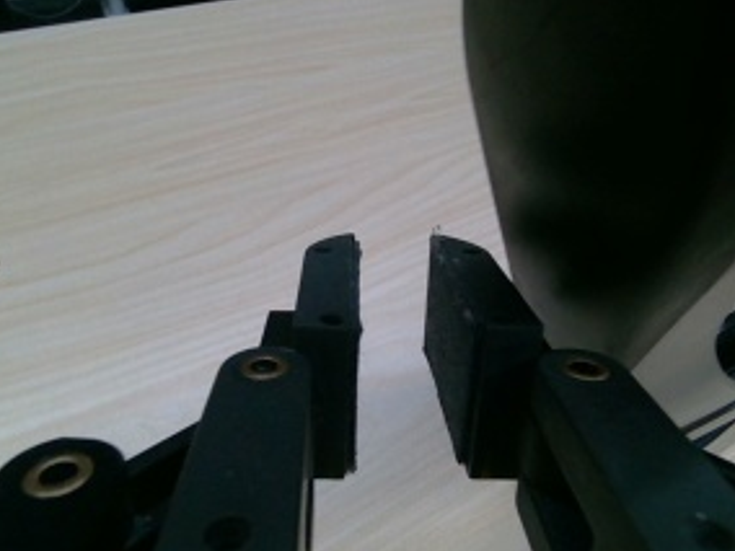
Query: i need the depth for pixel (200, 9)
Measure in centimetres.
Result: 43.4
Query: Range to pixel (467, 539)? Measure in centimetres.
Result: 21.3
Query: Could you estimate how far pixel (423, 210) is from the camera? Measure in centimetres.
Result: 32.2
Query: Who is nearer to the camera, pixel (45, 384) or pixel (208, 71)?
Result: pixel (45, 384)
